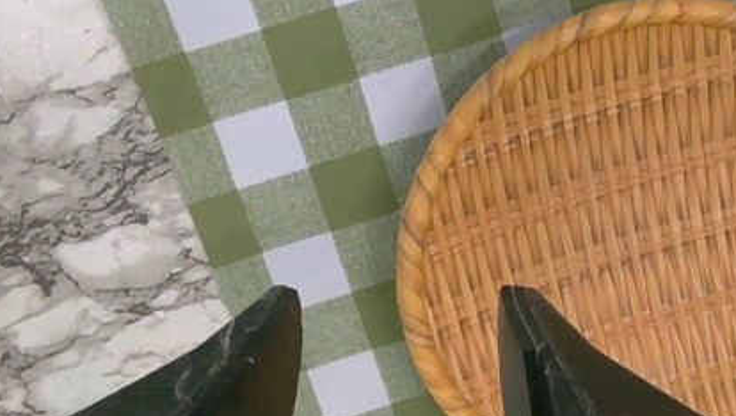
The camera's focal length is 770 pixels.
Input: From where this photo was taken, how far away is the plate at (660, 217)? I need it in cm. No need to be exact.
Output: The depth is 27 cm.
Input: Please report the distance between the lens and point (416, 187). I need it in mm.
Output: I'd estimate 244 mm.
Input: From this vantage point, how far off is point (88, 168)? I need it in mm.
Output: It's 265 mm away.
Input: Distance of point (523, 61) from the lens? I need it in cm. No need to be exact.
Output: Looks like 23 cm.
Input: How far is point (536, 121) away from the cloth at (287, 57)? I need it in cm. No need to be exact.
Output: Roughly 8 cm.
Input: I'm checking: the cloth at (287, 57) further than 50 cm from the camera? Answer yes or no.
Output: no
